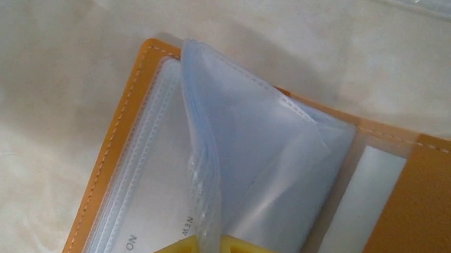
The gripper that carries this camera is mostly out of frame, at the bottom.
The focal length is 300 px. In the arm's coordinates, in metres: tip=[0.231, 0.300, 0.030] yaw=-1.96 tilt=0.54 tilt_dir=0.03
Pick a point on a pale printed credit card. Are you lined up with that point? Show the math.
Pale printed credit card: at (152, 218)
Where the gripper would land: (220, 233)
Gap right in the image ≈ -0.027 m
Gap up in the image ≈ 0.005 m
Image right, in the arm's axes = (cos(yaw), sin(yaw)) = (cos(-1.96), sin(-1.96)) = (-0.379, -0.925)
Image up, in the arm's axes = (-sin(yaw), cos(yaw)) = (0.925, -0.379)
Move = gap right · image right + gap up · image up = -0.027 · (-0.379, -0.925) + 0.005 · (0.925, -0.379) = (0.015, 0.023) m
Target = tip + move = (0.231, 0.300) + (0.015, 0.023) = (0.246, 0.323) m
Distance to move = √(0.015² + 0.023²) = 0.027 m
Lined up (within 0.02 m)? 0.027 ≥ 0.02, so no
